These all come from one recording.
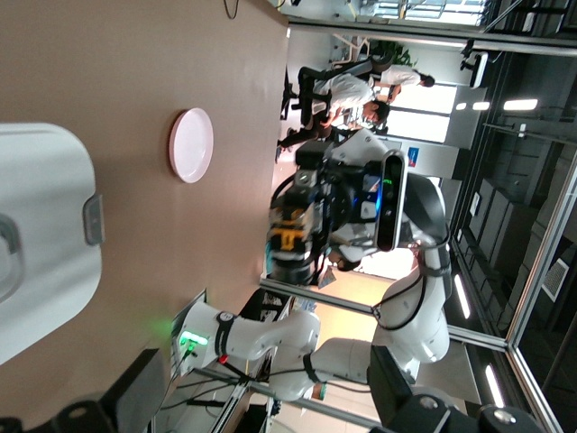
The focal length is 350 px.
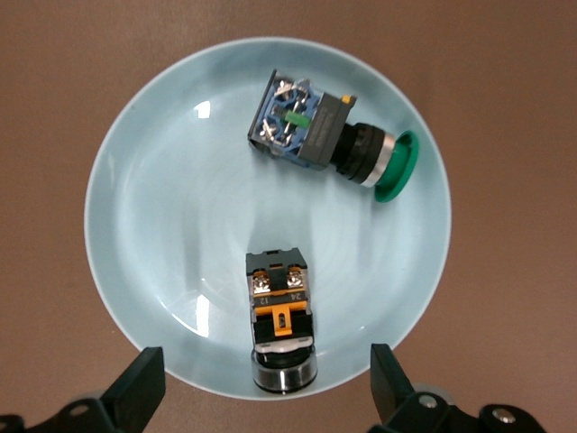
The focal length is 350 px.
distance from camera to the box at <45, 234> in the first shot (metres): 0.370
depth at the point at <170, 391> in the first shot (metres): 1.043
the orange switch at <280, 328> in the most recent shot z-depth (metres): 0.164
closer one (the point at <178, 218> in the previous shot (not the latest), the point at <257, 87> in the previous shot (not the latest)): point at <178, 218> in the previous shot (not the latest)
